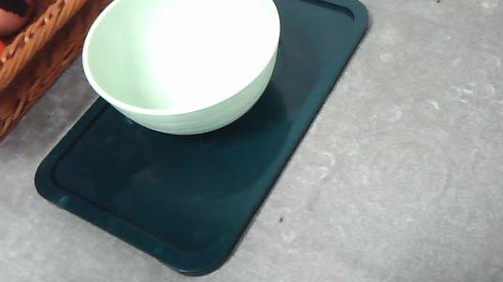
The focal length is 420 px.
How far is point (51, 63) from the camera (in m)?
0.343
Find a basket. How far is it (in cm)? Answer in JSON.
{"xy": [40, 52], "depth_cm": 32.3}
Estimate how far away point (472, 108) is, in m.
0.310
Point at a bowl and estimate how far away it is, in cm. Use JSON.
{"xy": [179, 52], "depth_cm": 33.3}
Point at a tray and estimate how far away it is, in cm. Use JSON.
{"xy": [181, 197], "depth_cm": 29.6}
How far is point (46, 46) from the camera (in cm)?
32.4
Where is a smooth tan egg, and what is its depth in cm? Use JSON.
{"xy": [3, 23], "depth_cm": 35.5}
